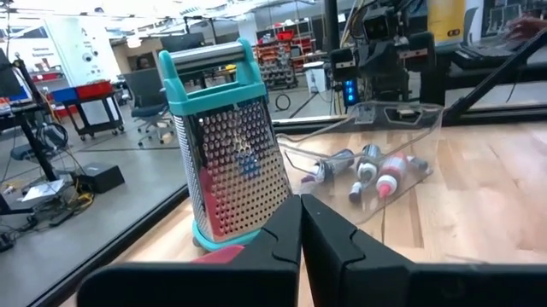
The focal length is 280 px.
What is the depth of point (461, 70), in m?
0.918
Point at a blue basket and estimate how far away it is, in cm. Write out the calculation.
Location: (63, 95)
Opposite edges: (54, 97), (76, 93)
Apparent size = √((76 − 54)² + (97 − 93)²) = 22 px
Physical size ≈ 35.4 cm
Depth = focal length × physical size ÷ apparent size = 280 × 35.4 ÷ 22 = 450.5 cm
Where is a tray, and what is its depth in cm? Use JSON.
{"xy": [361, 131], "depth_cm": 71.6}
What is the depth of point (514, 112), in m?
0.605
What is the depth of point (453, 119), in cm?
64.0
